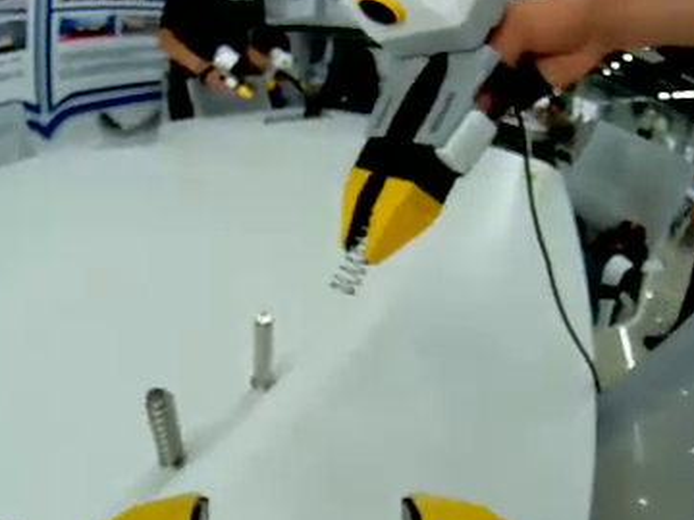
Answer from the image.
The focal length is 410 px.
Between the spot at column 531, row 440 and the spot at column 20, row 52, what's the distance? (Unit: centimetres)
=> Roughly 235.8 centimetres.
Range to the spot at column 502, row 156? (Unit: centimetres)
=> The depth is 134.9 centimetres.
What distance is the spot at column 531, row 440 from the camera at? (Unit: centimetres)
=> Depth: 25.5 centimetres.
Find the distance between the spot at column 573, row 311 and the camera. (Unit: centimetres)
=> Maybe 43.4 centimetres.
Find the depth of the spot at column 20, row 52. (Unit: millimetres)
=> 1348 millimetres from the camera.
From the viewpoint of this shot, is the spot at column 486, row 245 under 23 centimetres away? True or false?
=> false
